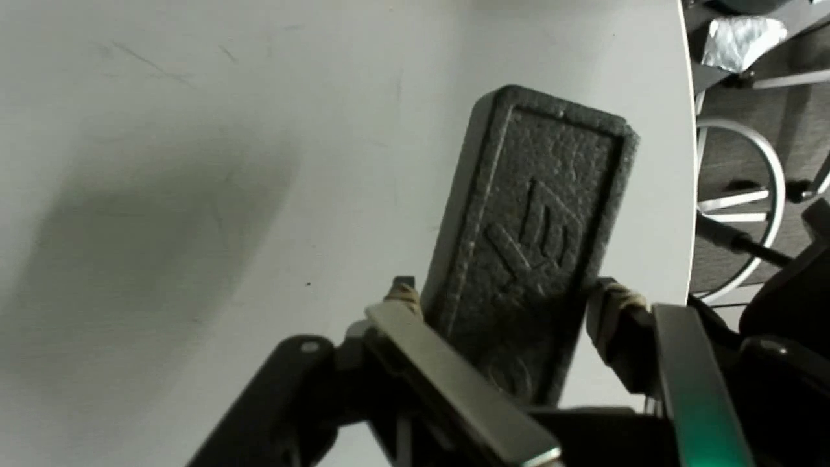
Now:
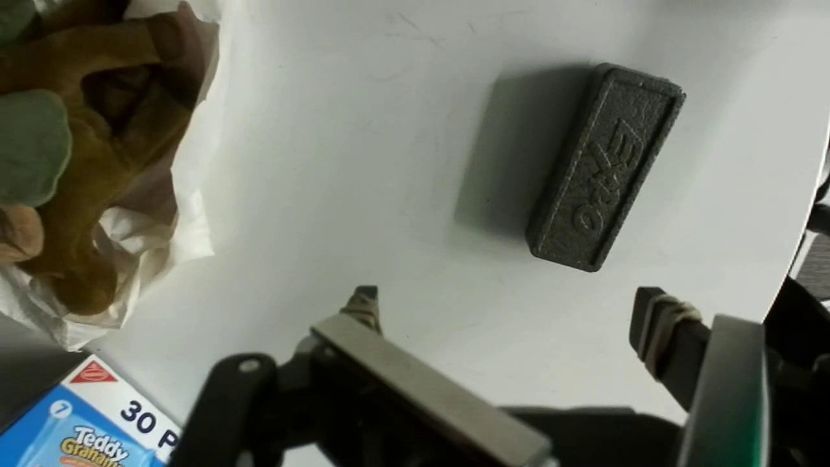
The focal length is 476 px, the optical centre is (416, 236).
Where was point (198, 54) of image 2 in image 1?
out of view
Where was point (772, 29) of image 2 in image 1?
[610, 28]
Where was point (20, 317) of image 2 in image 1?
out of view
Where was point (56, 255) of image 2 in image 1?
out of view
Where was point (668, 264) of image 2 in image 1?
hidden
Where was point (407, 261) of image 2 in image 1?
[214, 385]
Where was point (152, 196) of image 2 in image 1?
out of view
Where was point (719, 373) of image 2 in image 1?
on the gripper
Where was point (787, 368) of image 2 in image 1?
on the gripper
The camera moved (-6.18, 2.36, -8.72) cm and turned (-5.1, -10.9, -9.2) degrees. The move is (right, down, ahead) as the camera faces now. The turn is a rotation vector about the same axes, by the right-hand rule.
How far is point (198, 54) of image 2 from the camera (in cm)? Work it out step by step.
In image 1: out of view, so can't triangulate
Depth by eye ≈ 30.0 cm
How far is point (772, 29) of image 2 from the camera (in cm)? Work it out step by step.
In image 1: (610, 28)
Lens distortion: small
With the camera's turn undone = (610, 28) rotated by (5.1, 10.9, 9.2) degrees = (779, -5)
Parallax in y = -5 − 29 = -34 px
Pixels from centre = -5 − 236 = -241 px
Depth = (focal length × move down − pixels from centre × move ahead) / parallax = (476 × 2.36 − (-241) × (-8.72)) / (-34) = (1123.36 − 2101.52) / (-34) = -978.16 / (-34) = 28.8 cm
